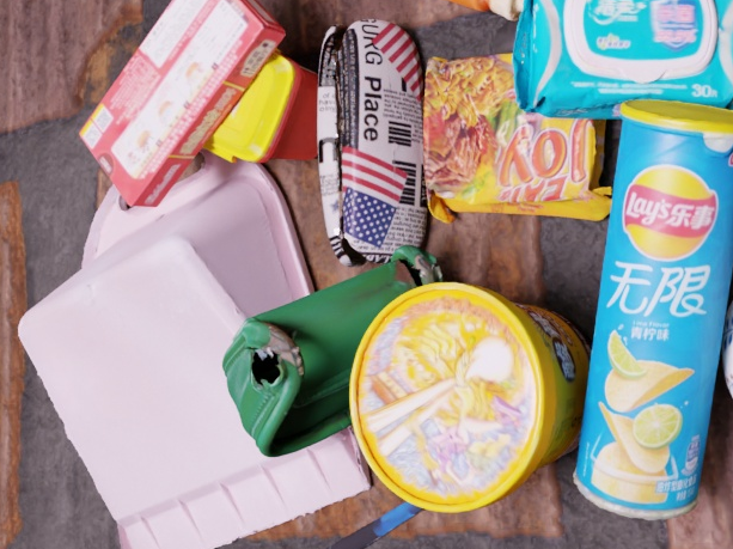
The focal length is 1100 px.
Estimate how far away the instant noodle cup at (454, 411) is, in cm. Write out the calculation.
Opposite edges: (348, 396), (584, 396)
True size ≈ 13.4 cm
Size in pixels = 584 - 348 = 236 px
Depth = focal length * true size / size in pixels = 1100 * 13.4 / 236 = 62.5 cm
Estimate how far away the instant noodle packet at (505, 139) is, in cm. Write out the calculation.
Opposite edges: (424, 138), (604, 138)
True size ≈ 11.2 cm
Size in pixels = 604 - 424 = 180 px
Depth = focal length * true size / size in pixels = 1100 * 11.2 / 180 = 68.4 cm
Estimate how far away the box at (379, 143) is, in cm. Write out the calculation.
Opposite edges: (366, 20), (374, 263)
True size ≈ 15.8 cm
Size in pixels = sqrt((374 - 366)^2 + (263 - 20)^2) = 243 px
Depth = focal length * true size / size in pixels = 1100 * 15.8 / 243 = 71.5 cm
